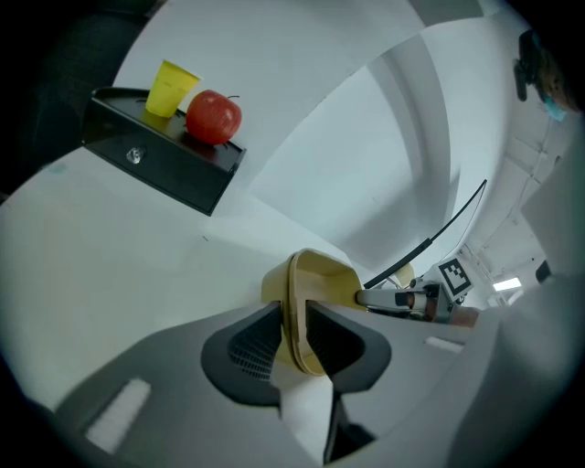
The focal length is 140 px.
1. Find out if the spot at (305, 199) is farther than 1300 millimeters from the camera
No
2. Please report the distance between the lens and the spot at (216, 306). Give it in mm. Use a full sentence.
From where the picture was taken, the spot at (216, 306) is about 116 millimeters away.
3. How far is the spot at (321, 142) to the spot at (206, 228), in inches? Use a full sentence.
The straight-line distance between the spot at (321, 142) and the spot at (206, 228) is 19.3 inches.
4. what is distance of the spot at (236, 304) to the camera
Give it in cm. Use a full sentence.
The spot at (236, 304) is at a depth of 13.3 centimeters.
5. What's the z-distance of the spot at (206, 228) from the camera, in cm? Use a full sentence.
The z-distance from the camera to the spot at (206, 228) is 16.8 centimeters.
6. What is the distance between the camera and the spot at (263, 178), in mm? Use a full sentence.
Seen from the camera, the spot at (263, 178) lies at a depth of 504 millimeters.
